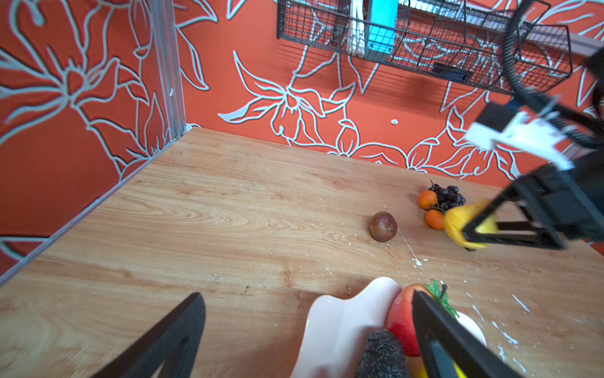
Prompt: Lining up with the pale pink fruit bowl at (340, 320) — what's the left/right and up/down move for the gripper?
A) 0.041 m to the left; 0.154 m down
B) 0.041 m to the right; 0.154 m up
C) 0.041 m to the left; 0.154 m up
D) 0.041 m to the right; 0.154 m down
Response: D

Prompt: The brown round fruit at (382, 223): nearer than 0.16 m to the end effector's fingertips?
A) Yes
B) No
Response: B

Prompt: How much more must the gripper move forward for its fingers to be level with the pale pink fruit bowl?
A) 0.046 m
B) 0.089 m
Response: B

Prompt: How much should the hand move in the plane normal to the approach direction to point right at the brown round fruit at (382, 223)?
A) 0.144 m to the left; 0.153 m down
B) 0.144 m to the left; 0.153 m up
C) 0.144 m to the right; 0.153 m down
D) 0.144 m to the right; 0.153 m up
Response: C

